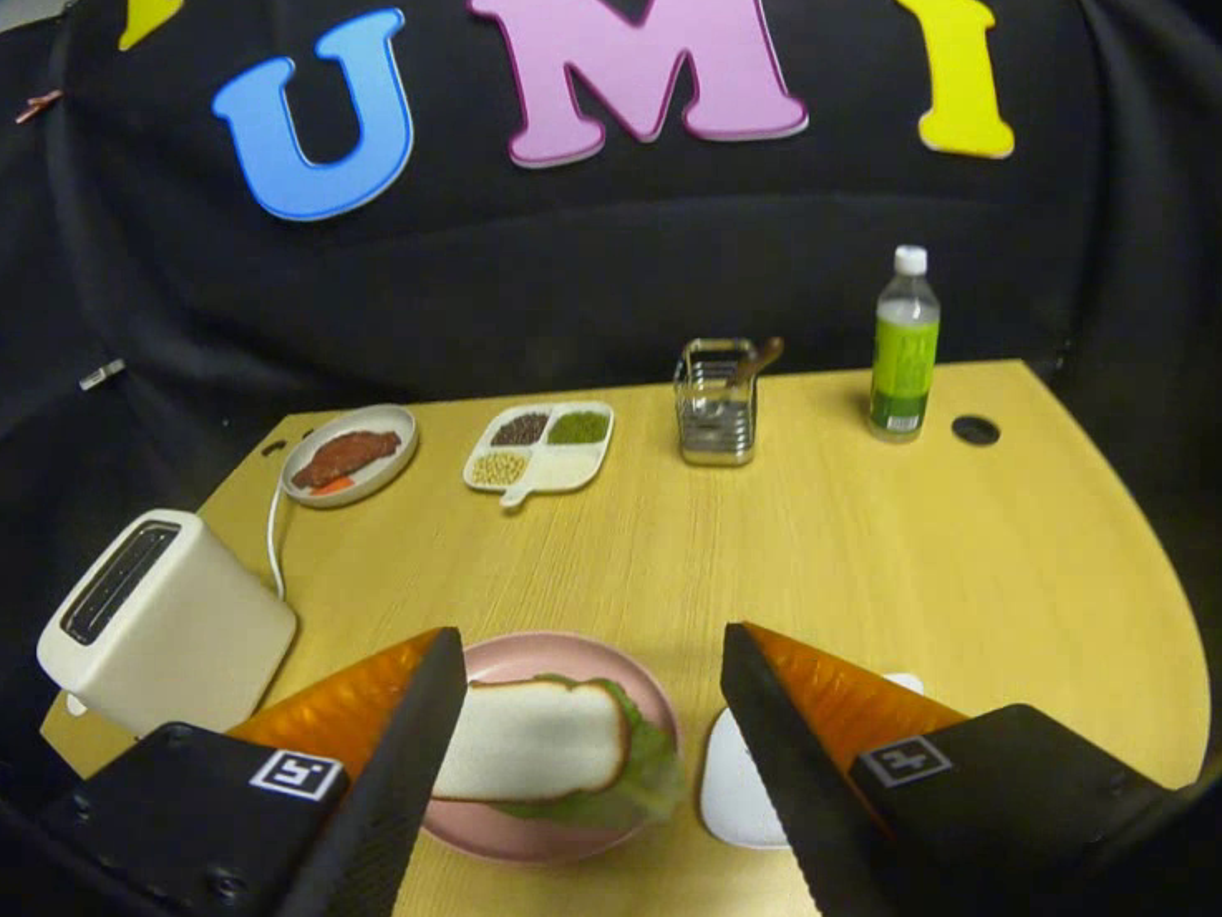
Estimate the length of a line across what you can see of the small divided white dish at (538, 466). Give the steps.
Real span ~ 18.0 cm
Edges: (462, 472), (613, 427)
Apparent span = sqrt((613 - 462)**2 + (472 - 427)**2) = 158 px
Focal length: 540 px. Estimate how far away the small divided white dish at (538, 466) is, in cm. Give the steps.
Depth = focal length * real span / apparent span = 540 * 18.0 / 158 = 61.5 cm
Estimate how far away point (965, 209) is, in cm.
50.9
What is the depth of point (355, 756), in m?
0.08
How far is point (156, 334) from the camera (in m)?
0.78
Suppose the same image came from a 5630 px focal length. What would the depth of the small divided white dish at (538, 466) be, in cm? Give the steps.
Depth = focal length * real span / apparent span = 5630 * 18.0 / 158 = 641.4 cm
